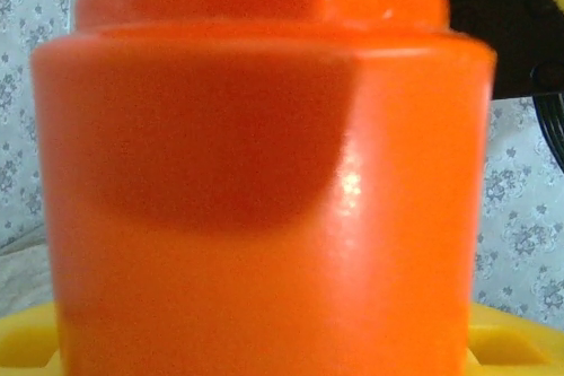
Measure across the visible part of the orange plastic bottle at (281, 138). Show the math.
Actual span ≈ 5.1 cm
Endpoints: (41, 138), (484, 138)
Span in the image = 484 - 41 = 443 px
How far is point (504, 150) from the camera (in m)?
0.57
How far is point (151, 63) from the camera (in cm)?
4.2
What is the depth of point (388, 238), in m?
0.05
